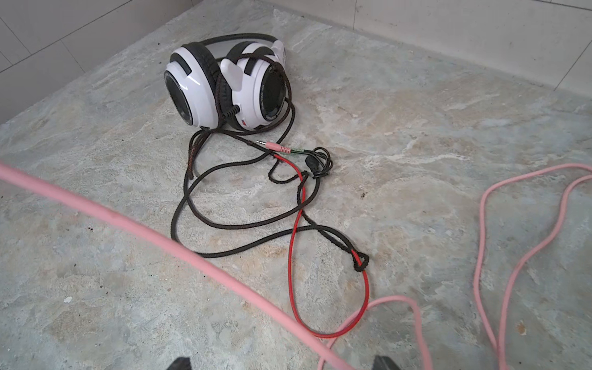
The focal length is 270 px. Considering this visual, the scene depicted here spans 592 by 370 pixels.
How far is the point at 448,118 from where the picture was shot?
15.01 inches

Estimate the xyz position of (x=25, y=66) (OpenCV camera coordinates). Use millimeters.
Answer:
(-526, -215, 524)

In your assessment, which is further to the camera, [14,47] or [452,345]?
[14,47]

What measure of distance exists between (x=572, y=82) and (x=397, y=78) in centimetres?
22.1

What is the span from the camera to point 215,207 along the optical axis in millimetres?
329

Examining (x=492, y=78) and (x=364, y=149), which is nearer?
(x=364, y=149)

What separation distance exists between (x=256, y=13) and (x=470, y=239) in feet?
1.896

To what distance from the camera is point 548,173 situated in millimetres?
319

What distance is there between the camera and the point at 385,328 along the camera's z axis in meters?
0.236

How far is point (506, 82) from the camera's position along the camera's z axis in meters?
0.412

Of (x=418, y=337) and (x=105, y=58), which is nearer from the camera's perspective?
(x=418, y=337)

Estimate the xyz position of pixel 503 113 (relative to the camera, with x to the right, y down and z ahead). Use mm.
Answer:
(263, -81, 377)

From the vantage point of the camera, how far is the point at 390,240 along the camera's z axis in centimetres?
28.5

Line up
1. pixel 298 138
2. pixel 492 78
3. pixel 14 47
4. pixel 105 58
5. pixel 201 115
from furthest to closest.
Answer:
1. pixel 105 58
2. pixel 14 47
3. pixel 492 78
4. pixel 298 138
5. pixel 201 115

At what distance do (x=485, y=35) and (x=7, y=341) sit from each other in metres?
0.706

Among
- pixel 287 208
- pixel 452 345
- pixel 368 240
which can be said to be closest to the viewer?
pixel 452 345

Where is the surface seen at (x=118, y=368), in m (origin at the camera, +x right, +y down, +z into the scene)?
(-0.169, 0.162, 0.229)

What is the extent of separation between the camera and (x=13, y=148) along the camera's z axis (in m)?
0.435

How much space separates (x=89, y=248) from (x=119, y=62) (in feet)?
1.335

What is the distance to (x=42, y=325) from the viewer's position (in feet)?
0.847

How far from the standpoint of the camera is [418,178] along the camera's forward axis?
328 mm

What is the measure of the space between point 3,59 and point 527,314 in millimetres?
851

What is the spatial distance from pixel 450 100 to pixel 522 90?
0.299ft
